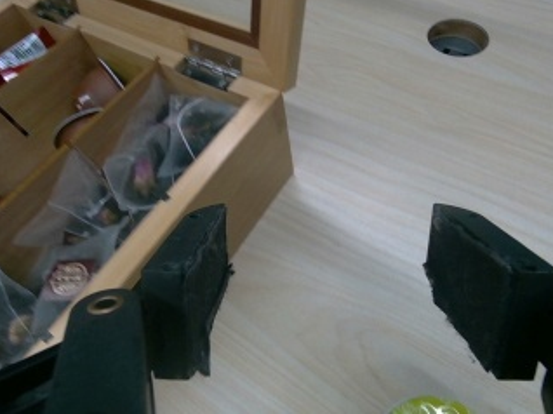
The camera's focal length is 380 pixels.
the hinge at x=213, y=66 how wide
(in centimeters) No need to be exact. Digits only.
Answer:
2
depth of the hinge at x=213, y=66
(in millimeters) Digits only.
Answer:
211
